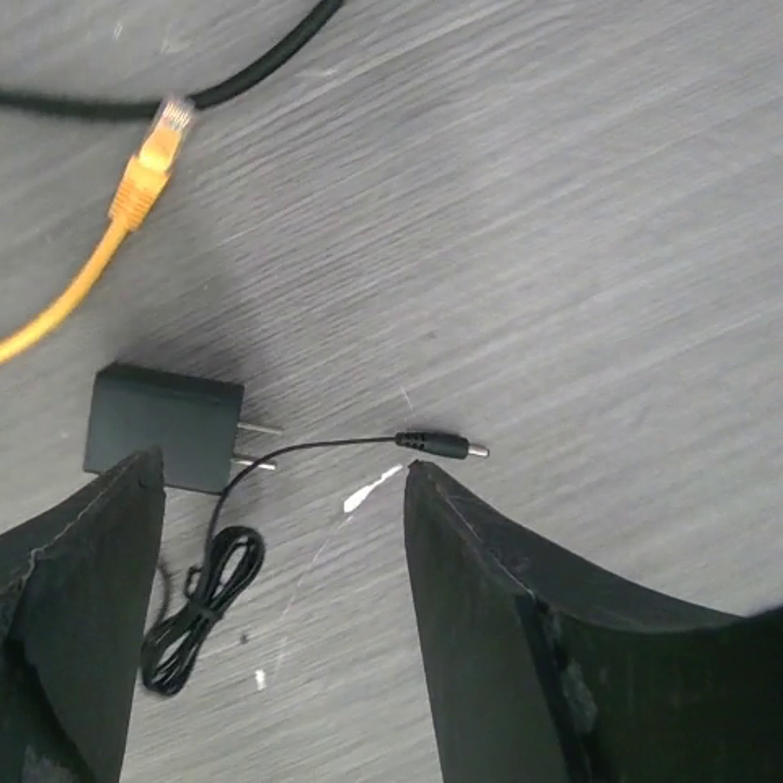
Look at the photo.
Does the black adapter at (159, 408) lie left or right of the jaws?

left

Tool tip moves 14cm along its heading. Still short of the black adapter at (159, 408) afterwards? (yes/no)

No.

